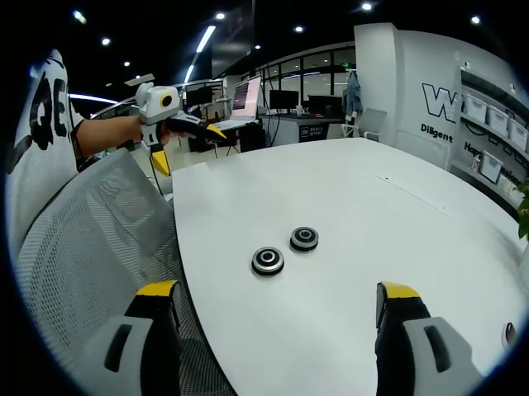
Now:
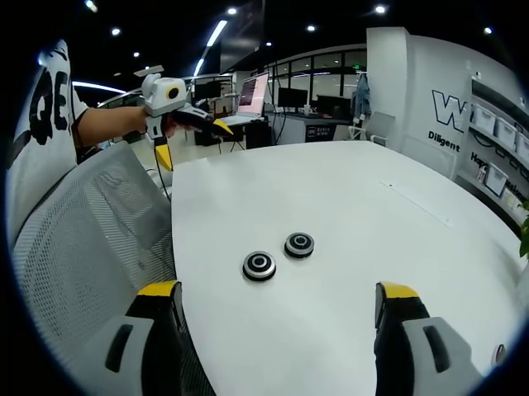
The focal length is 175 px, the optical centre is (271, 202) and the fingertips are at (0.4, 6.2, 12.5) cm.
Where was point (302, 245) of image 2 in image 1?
[307, 238]
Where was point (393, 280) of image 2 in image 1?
[394, 279]
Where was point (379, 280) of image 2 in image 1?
[381, 280]
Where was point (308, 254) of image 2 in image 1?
[313, 247]
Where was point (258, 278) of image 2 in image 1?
[267, 273]
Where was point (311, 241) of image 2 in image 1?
[315, 234]
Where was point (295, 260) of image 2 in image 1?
[301, 253]
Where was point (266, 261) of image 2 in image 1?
[274, 255]
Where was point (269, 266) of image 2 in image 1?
[277, 261]
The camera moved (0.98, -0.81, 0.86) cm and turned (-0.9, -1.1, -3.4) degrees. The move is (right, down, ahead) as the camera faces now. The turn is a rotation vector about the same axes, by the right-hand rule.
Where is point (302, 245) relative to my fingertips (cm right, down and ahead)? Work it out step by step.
Same point in image 1: (307, 238)
Lens distortion: small
Without the rotation = (307, 238) rotated by (0.9, 1.1, 3.4) degrees = (308, 237)
Parallax in y = 237 - 245 = -8 px, too small to triangulate
Estimated depth ~ 24.5 cm
Right of the camera ~ 4.4 cm
Down from the camera ~ 6.3 cm
Offset = (right, down, depth) - fingertips = (4.4, 6.3, 24.5) - (0.4, 6.2, 12.5) = (4.0, 0.1, 12.0) cm
If I closed now, would that point be between the fingertips? no
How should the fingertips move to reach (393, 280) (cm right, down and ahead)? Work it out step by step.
Same point in image 1: (394, 279)
Lens distortion: too large to triangulate
Estimated depth ~ 19.9 cm
Right of the camera ~ 18.4 cm
Down from the camera ~ 11.8 cm
Offset = (right, down, depth) - fingertips = (18.4, 11.8, 19.9) - (0.4, 6.2, 12.5) = (18.0, 5.6, 7.4) cm
If I closed now, would that point be between the fingertips? no
